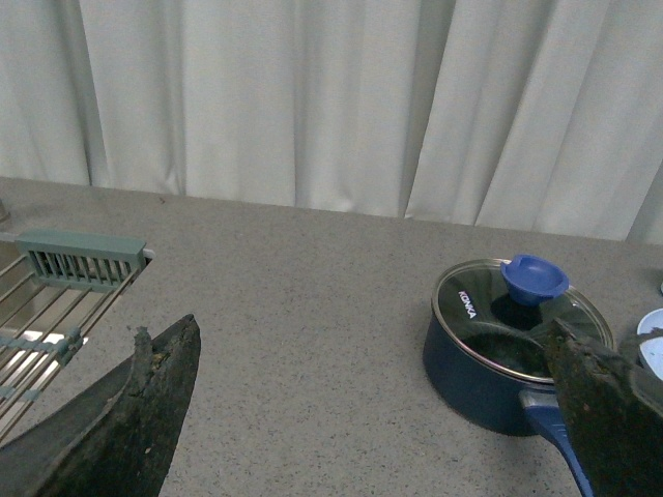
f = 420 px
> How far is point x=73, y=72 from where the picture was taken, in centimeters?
~67.6 centimeters
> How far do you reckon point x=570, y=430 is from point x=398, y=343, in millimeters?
~396 millimeters
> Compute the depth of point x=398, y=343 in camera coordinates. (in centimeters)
~48.0 centimeters
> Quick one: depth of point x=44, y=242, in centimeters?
~61.2 centimeters
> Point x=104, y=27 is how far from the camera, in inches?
~23.7 inches
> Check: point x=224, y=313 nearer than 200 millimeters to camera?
No
